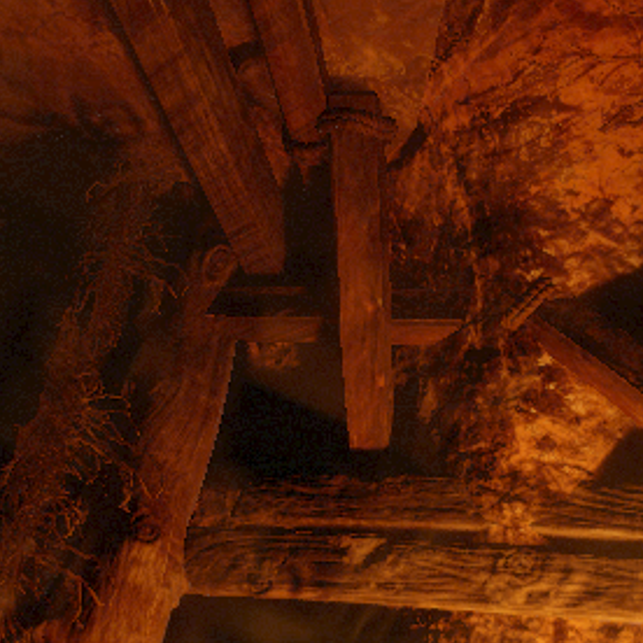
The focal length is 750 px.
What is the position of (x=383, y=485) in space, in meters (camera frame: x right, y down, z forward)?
(0.25, 0.64, 2.81)

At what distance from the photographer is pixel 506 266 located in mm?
2702

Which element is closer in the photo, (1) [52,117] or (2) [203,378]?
(2) [203,378]

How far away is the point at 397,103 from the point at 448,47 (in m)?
0.30

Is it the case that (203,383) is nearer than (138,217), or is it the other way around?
(203,383)

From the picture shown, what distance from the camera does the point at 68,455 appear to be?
260 centimetres

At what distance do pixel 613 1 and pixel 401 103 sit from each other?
766 mm

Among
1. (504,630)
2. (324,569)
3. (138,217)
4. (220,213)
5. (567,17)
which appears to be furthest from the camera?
(138,217)

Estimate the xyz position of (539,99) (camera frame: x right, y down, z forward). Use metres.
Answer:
(0.70, -0.68, 2.38)

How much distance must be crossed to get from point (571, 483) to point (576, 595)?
1.39ft

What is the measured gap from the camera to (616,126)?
7.86ft

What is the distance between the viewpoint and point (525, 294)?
2.63 metres

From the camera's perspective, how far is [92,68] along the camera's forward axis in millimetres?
2987

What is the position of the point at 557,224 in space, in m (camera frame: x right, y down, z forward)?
(0.83, -0.33, 2.58)

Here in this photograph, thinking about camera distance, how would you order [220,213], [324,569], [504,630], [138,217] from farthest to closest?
[138,217] → [220,213] → [324,569] → [504,630]

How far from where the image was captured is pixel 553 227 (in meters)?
2.58

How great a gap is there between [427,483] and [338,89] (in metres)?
1.44

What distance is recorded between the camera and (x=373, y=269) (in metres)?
2.76

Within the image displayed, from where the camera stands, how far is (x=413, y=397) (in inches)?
121

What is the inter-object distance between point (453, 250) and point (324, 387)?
86 cm

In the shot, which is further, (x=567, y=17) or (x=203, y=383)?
(x=203, y=383)

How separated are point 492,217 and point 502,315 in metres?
0.35

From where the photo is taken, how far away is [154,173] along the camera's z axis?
3.31 meters
